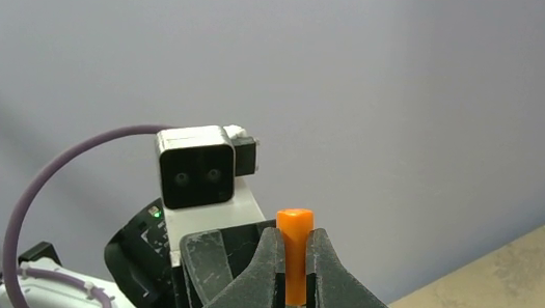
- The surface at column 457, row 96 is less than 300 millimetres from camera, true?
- no
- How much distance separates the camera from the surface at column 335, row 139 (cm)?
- The depth is 70.9 centimetres.
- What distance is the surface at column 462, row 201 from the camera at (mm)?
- 752 millimetres.
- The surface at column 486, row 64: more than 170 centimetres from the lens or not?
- no
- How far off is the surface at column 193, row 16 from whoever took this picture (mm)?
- About 652 millimetres.
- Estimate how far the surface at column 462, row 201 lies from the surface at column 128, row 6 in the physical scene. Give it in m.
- I get 0.606 metres.
